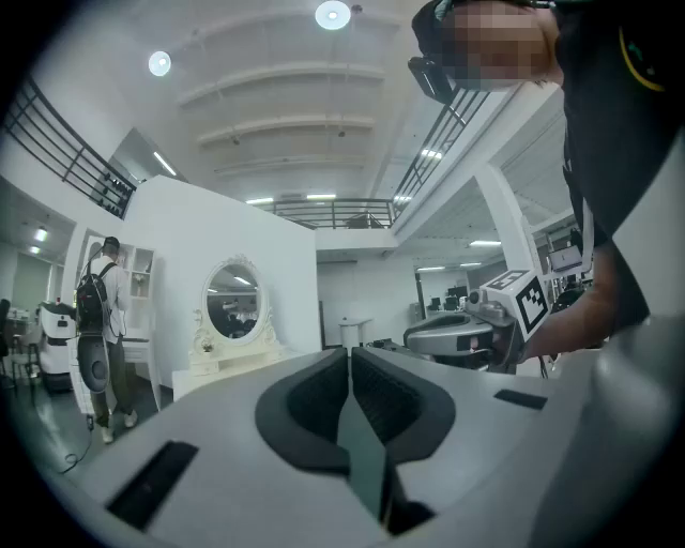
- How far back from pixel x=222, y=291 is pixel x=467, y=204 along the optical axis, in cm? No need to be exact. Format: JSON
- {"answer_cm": 131}
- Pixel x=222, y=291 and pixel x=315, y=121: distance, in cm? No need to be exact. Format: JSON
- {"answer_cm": 500}
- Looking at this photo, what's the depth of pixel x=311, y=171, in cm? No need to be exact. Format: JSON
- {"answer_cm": 525}
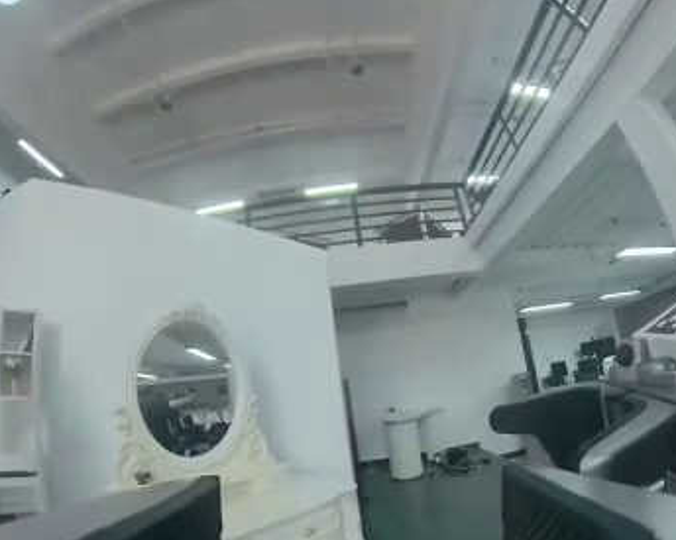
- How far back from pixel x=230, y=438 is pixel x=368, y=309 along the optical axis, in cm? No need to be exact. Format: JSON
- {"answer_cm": 325}
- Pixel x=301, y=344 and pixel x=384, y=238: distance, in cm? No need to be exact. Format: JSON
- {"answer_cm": 253}
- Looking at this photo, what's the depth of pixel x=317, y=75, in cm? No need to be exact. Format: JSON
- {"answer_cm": 477}
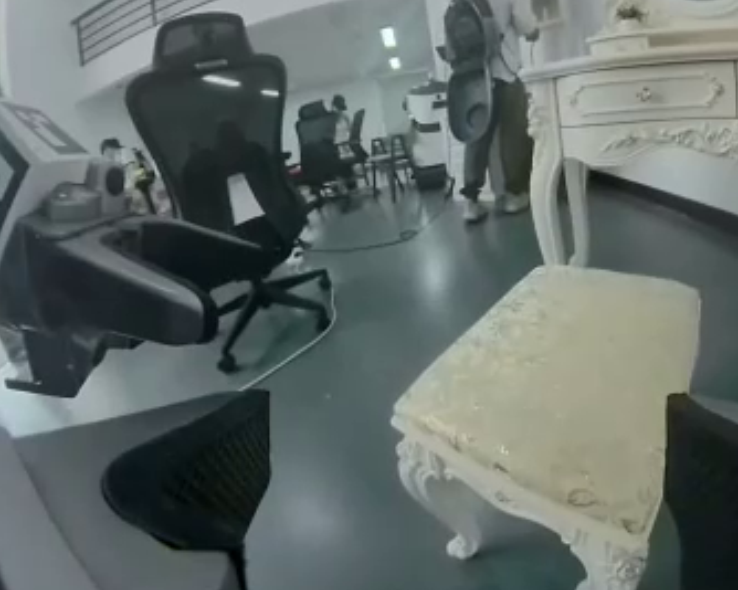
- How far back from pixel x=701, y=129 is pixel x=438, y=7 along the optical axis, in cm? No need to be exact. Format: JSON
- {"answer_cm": 256}
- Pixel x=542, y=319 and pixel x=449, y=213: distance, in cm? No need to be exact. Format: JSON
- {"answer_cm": 212}
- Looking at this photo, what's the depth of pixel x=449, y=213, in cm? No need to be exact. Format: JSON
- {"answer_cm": 235}
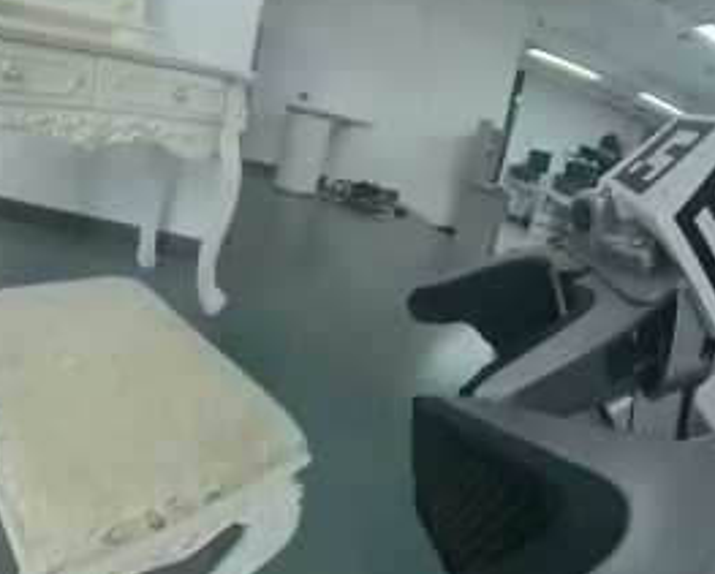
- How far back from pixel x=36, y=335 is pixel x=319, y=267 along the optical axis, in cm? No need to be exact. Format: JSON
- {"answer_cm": 174}
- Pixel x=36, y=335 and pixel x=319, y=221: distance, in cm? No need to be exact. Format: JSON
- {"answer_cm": 269}
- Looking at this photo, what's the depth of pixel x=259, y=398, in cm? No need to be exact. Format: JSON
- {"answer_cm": 38}
